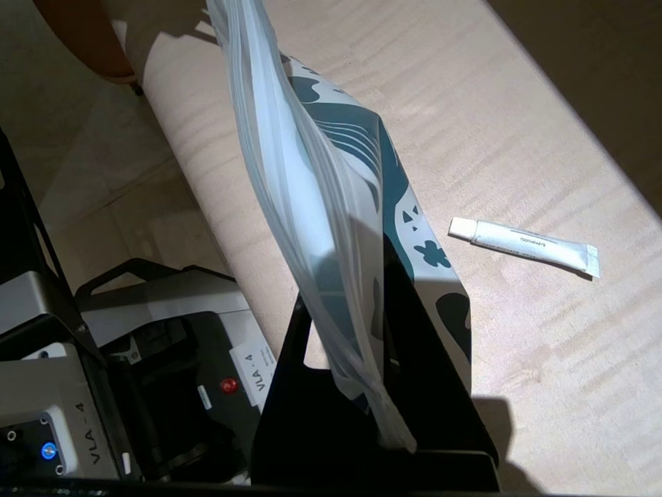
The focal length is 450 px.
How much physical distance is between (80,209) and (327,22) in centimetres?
112.1

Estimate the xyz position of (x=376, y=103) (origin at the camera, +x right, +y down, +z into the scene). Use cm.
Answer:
(2.8, -8.7, 26.7)

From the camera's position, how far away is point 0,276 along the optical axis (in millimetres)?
478

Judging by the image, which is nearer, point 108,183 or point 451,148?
point 451,148

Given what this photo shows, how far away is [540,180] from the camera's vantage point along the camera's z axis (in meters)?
0.245

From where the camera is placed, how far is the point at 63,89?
1.259 meters

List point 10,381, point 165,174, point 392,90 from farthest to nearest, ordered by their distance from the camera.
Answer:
point 165,174, point 10,381, point 392,90

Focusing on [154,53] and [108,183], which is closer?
[154,53]

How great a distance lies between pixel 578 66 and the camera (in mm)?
255

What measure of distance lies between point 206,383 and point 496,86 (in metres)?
0.682

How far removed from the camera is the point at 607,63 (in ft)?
0.832

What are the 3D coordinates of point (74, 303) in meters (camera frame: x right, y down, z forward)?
(-0.302, 0.065, 0.510)

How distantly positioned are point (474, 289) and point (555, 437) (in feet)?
0.265

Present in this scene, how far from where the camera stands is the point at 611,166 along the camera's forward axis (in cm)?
24.2

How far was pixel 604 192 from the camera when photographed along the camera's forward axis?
24.0 cm

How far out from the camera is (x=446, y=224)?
247mm

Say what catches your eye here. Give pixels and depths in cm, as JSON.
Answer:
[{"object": "white tube", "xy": [524, 246], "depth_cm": 23.0}]

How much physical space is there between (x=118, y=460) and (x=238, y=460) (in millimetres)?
367
